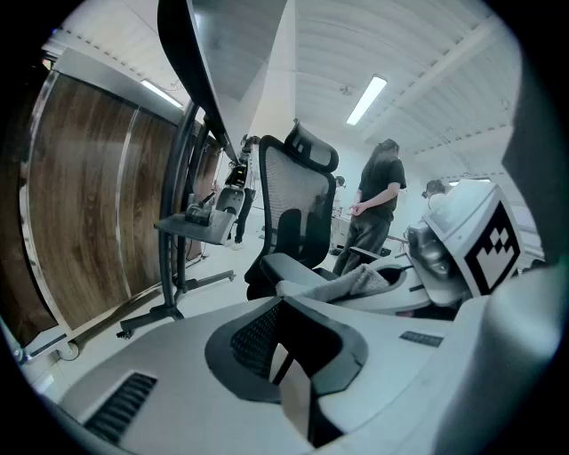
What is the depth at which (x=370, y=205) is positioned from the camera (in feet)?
3.00

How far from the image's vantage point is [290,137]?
1.733 feet

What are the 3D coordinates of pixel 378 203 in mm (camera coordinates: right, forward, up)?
(698, 880, 171)

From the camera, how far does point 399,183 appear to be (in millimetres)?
799

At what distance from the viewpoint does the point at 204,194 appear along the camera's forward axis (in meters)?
0.93

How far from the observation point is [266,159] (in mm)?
473

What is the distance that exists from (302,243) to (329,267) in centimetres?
148.8

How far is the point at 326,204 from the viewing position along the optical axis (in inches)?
28.12

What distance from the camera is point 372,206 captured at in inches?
36.21

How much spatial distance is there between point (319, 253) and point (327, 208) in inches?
9.94

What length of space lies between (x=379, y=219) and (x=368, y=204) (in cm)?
14.5

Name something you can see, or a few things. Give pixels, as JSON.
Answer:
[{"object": "small tray", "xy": [191, 227]}]

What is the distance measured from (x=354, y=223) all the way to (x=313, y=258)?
625mm

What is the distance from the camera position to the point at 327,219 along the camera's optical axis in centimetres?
71.8

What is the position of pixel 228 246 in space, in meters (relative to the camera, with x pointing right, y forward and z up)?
(-0.734, 1.674, -0.262)
